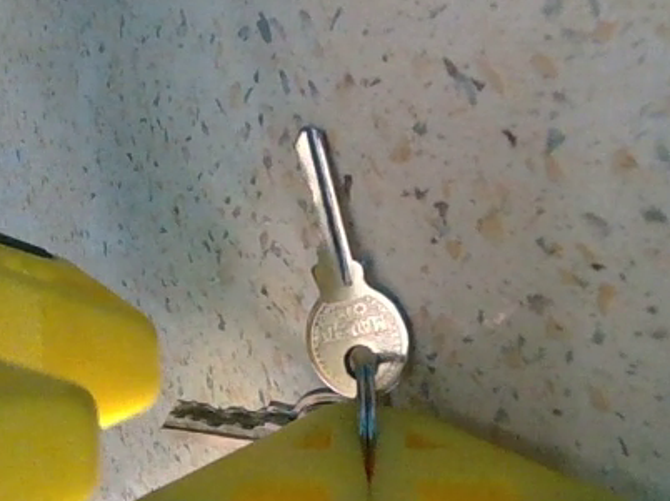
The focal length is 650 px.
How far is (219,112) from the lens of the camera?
0.386 ft

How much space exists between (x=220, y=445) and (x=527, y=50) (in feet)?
0.366

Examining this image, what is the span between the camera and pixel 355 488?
0.070 meters

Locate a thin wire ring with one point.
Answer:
(364,380)

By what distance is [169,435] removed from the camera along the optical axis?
0.170 m

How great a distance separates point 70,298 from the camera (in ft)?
0.385

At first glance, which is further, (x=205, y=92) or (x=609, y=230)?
(x=205, y=92)

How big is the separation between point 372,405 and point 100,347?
2.14 inches

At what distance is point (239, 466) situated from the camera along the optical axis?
7.6 centimetres

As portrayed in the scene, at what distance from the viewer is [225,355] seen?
136 mm

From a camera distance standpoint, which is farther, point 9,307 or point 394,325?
point 9,307

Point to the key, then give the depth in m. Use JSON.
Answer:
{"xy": [345, 277], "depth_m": 0.097}

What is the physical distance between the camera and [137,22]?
135 mm

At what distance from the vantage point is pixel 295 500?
7.4cm

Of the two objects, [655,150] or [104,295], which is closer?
[655,150]

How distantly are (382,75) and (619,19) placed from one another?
0.107 ft

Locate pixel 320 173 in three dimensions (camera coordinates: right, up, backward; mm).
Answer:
(-2, 12, -97)

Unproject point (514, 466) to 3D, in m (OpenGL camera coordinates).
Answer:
(0.020, -0.024, -0.073)

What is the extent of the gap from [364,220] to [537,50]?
1.43 inches
